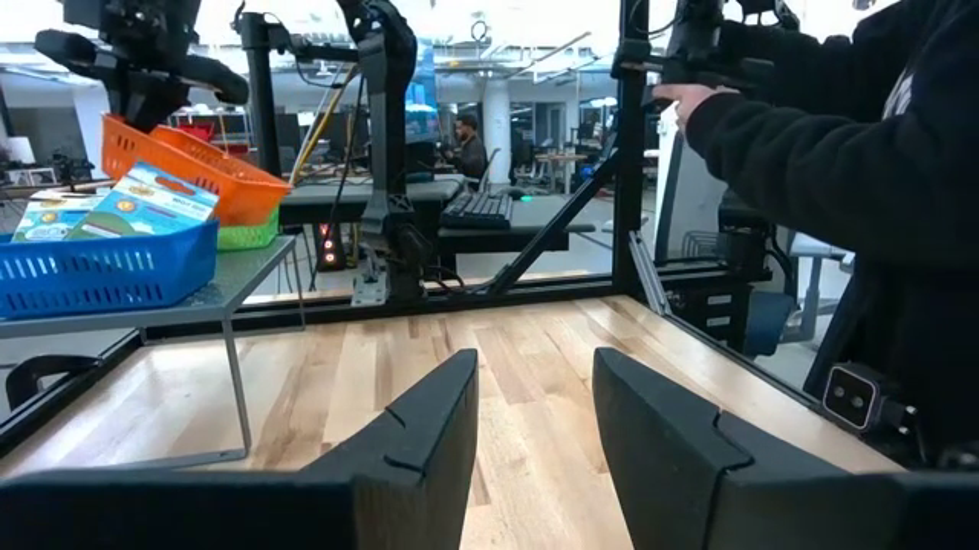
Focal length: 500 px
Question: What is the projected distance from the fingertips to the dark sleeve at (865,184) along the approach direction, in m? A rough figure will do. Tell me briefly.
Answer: Roughly 0.28 meters.

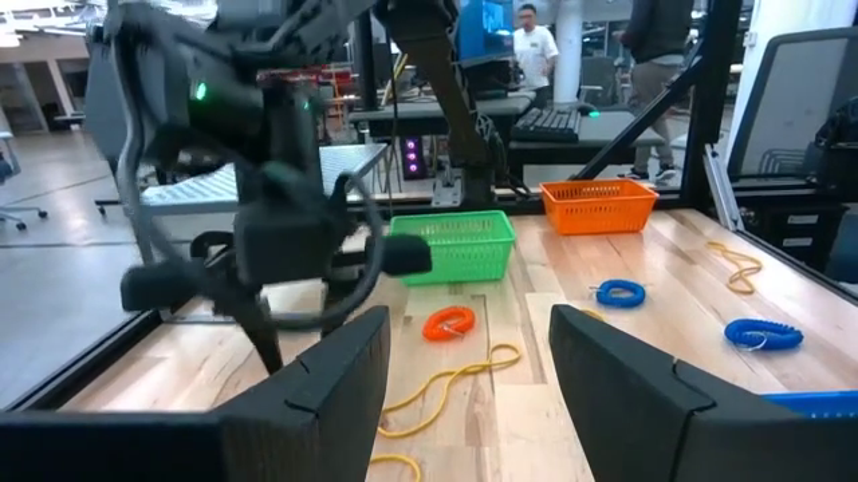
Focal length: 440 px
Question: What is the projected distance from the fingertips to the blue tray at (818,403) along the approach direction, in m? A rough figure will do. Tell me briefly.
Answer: Roughly 0.09 meters.

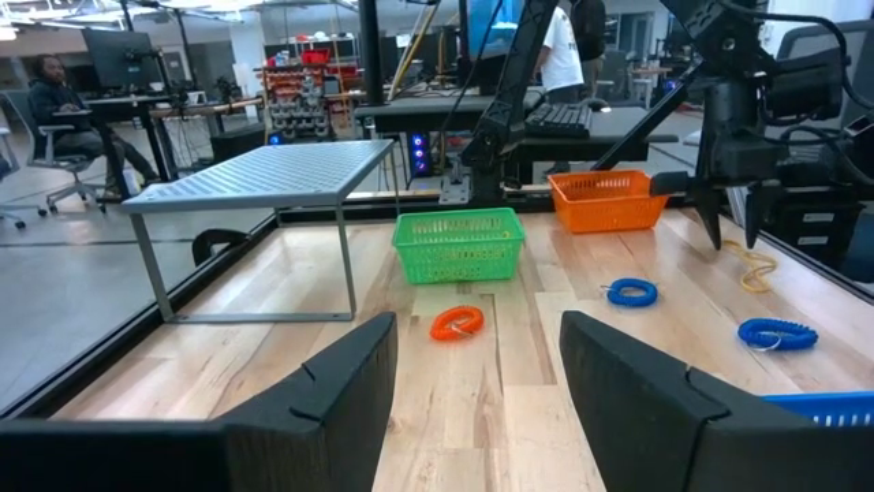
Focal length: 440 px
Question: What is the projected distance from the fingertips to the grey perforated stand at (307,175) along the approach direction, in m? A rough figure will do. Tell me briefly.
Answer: Roughly 0.38 meters.

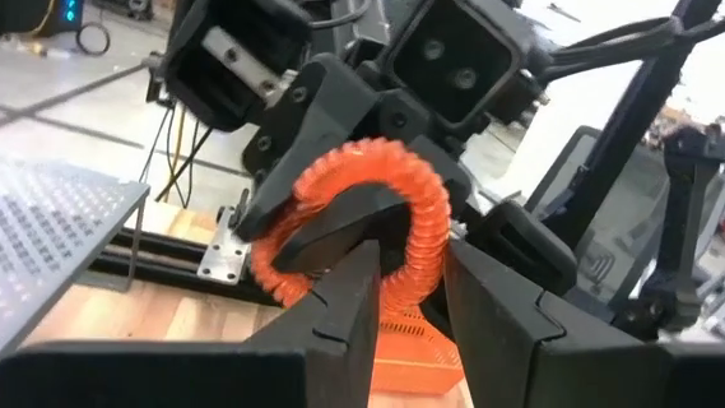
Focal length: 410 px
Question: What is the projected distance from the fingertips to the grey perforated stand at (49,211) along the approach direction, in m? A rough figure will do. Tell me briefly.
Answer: Roughly 0.21 meters.

